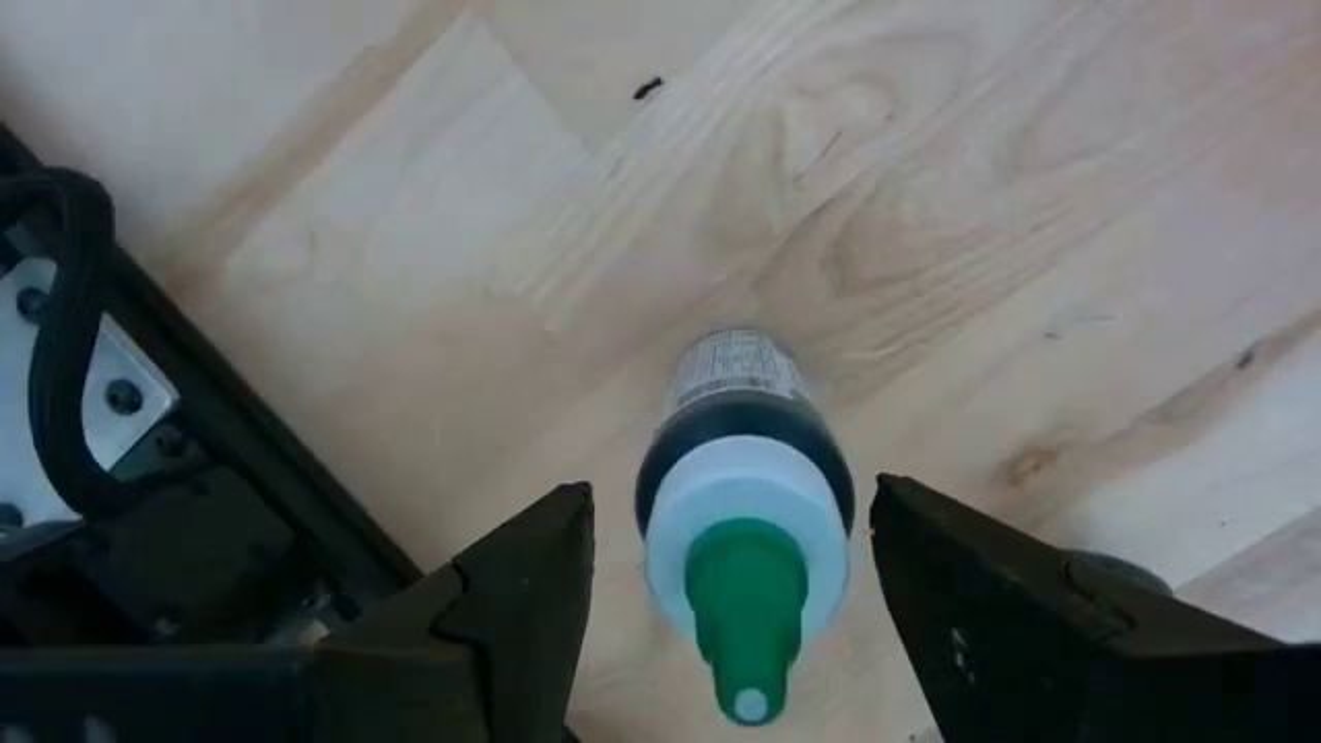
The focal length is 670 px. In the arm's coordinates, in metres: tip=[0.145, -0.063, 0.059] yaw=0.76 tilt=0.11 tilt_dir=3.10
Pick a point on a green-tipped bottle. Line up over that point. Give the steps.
Green-tipped bottle: pixel (746, 514)
Where the gripper would land: (727, 495)
Gap right in the picture ≈ 0.002 m
Gap up in the picture ≈ 0.006 m (as if seen from straight overhead; perspective puts the point's pixel below the landing spot)
Picture right, in the arm's axes = (cos(yaw), sin(yaw)) = (cos(0.76), sin(0.76)) = (0.725, 0.689)
Picture up, in the arm's axes = (-sin(yaw), cos(yaw)) = (-0.689, 0.725)
Move = gap right * picture right + gap up * picture up = 0.002 * (0.725, 0.689) + 0.006 * (-0.689, 0.725) = (-0.003, 0.006) m
Goal = tip + move = (0.145, -0.063) + (-0.003, 0.006) = (0.142, -0.057) m
Length of the move = sqrt((-0.003)^2 + 0.006^2) = 0.007 m
Lined up before moving (within 0.02 m)? 0.007 < 0.02, so yes
